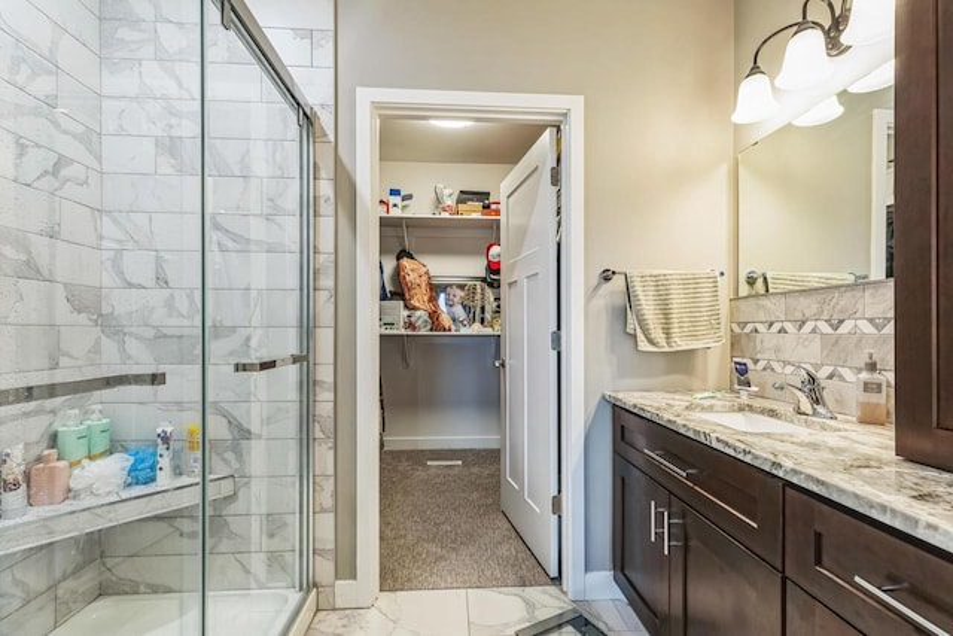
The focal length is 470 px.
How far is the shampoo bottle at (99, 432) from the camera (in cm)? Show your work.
Edge pixels: (95, 404), (101, 457)
Actual size ~ 19.2 cm
Apparent size = sqrt((101 - 95)**2 + (457 - 404)**2) = 53 px
Depth = focal length * actual size / apparent size = 470 * 19.2 / 53 = 170.3 cm
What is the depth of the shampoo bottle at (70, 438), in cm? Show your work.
Edge pixels: (70, 409), (73, 466)
Actual size ~ 19.8 cm
Apparent size = sqrt((73 - 70)**2 + (466 - 409)**2) = 57 px
Depth = focal length * actual size / apparent size = 470 * 19.8 / 57 = 163.3 cm
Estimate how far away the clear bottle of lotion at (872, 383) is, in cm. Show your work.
Edge pixels: (873, 351), (872, 424)
Actual size ~ 21.5 cm
Apparent size = sqrt((873 - 872)**2 + (424 - 351)**2) = 73 px
Depth = focal length * actual size / apparent size = 470 * 21.5 / 73 = 138.4 cm
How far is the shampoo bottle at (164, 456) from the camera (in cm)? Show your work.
Edge pixels: (165, 422), (164, 484)
Actual size ~ 21.9 cm
Apparent size = sqrt((165 - 164)**2 + (484 - 422)**2) = 62 px
Depth = focal length * actual size / apparent size = 470 * 21.9 / 62 = 166.0 cm
